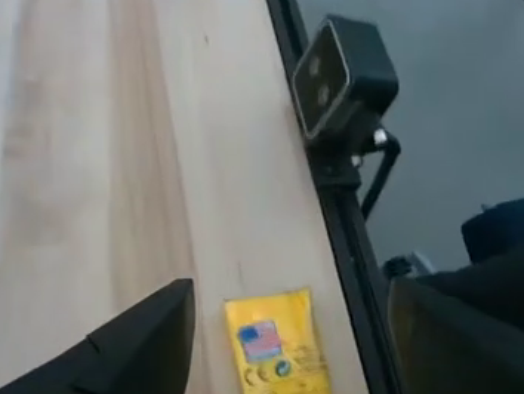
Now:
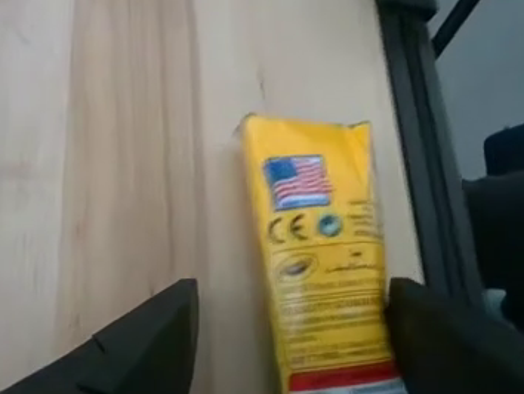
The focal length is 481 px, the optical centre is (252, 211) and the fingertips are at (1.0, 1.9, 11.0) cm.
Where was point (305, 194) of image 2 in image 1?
[265, 349]
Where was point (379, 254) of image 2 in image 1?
[319, 382]
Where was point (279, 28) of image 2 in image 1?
[246, 224]
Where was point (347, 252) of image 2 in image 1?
[295, 385]
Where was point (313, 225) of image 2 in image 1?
[272, 370]
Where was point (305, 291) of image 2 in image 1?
out of view
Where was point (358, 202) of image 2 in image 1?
[301, 347]
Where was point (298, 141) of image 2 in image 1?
[258, 312]
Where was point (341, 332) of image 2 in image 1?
out of view
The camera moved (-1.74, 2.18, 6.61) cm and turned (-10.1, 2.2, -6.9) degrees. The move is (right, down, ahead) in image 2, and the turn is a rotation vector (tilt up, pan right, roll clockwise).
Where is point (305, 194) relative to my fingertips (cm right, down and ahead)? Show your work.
In image 1: (265, 349)
Lens distortion: small
Without the rotation = (265, 349) rotated by (10.1, -2.2, 6.9) degrees = (235, 260)
Parallax in x = 235 - 305 = -70 px
Pixels from centre = 235 - 252 = -17 px
Depth = (focal length * move right - pixels from centre * move ahead) / parallax = (481 * (-1.74) - (-17) * 6.61) / (-70) = (-836.94 - (-112.37)) / (-70) = -724.57 / (-70) = 10.4 cm
Right of the camera = (x - centre x) * depth / focal length = (305 - 252) * 10.4 / 481 = 1.1 cm
Down from the camera = (y - centre y) * depth / focal length = (194 - 211) * 10.4 / 481 = -0.4 cm
Offset = (right, down, depth) - fingertips = (1.1, -0.4, 10.4) - (1.0, 1.9, 11.0) = (0.1, -2.3, -0.6) cm
Would the fingertips close on that exact spot? no
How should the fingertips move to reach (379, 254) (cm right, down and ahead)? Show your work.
In image 1: (319, 382)
Lens distortion: small
Without the rotation = (319, 382) rotated by (10.1, -2.2, 6.9) degrees = (283, 296)
Parallax in x = 283 - 379 = -96 px
Pixels from centre = 283 - 252 = 31 px
Depth = (focal length * move right - pixels from centre * move ahead) / parallax = (481 * (-1.74) - 31 * 6.61) / (-96) = (-836.94 - 204.91) / (-96) = -1041.85 / (-96) = 10.9 cm
Right of the camera = (x - centre x) * depth / focal length = (379 - 252) * 10.9 / 481 = 2.9 cm
Down from the camera = (y - centre y) * depth / focal length = (254 - 211) * 10.9 / 481 = 1.0 cm
Offset = (right, down, depth) - fingertips = (2.9, 1.0, 10.9) - (1.0, 1.9, 11.0) = (1.9, -0.9, -0.1) cm
Would the fingertips close on that exact spot? yes
